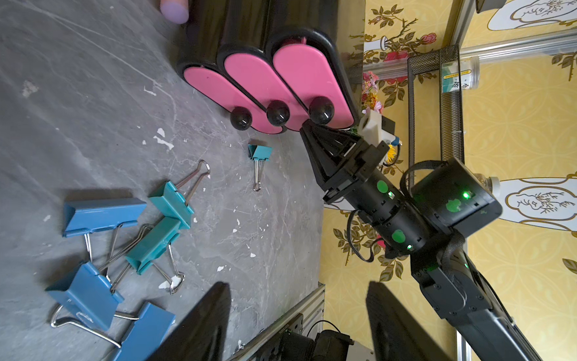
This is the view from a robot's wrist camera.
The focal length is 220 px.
**Question:** Depth of the top knob near x=321, y=110 from the viewer in cm?
**Answer:** About 24.5 centimeters.

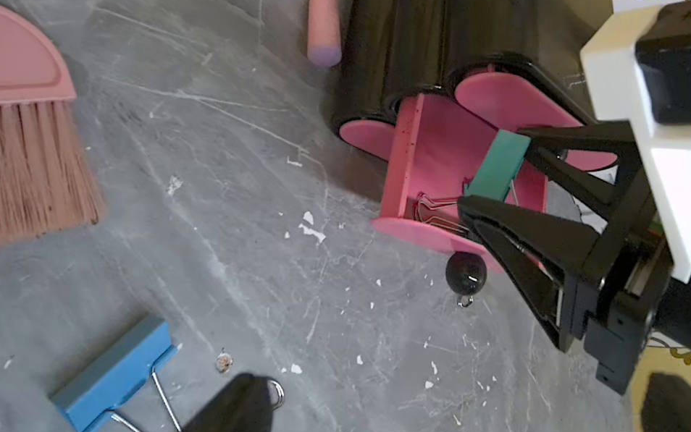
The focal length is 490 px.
**Question:** Depth of the teal binder clip near x=495, y=166 from the viewer in cm?
**Answer:** About 24.5 centimeters.

